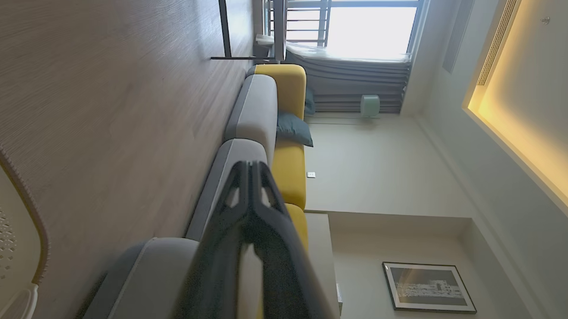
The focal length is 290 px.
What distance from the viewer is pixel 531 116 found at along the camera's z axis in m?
2.027

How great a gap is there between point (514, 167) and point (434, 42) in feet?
5.209

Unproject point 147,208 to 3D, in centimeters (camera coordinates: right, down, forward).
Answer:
(-48.2, 17.2, 100.5)

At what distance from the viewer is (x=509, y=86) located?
7.301ft

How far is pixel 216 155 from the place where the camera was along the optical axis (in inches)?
73.24

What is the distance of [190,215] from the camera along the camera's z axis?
1.459 metres

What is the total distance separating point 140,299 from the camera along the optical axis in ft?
2.142

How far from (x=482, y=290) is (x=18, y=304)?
8.587 feet

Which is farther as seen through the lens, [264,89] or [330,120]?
[330,120]

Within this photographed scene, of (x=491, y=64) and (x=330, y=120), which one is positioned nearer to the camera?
(x=491, y=64)

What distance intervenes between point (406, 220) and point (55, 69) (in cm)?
250.3

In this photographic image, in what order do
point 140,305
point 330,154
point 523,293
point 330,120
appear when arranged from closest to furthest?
point 140,305 → point 523,293 → point 330,154 → point 330,120

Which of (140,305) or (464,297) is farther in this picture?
(464,297)

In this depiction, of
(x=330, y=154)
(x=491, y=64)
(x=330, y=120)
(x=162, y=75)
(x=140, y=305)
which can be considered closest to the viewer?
(x=140, y=305)

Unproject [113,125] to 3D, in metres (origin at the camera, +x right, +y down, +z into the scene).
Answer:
(-0.478, -0.094, 0.770)

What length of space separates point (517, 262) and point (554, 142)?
0.828 meters

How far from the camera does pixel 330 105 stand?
366.0 cm

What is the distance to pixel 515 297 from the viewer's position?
1.959m

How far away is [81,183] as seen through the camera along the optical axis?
0.660m

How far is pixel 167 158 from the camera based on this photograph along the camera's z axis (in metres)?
1.141

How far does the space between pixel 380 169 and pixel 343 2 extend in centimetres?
185.4

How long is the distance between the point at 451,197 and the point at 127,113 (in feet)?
8.515

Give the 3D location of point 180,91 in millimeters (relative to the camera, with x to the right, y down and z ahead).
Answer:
(-458, -303, 1233)
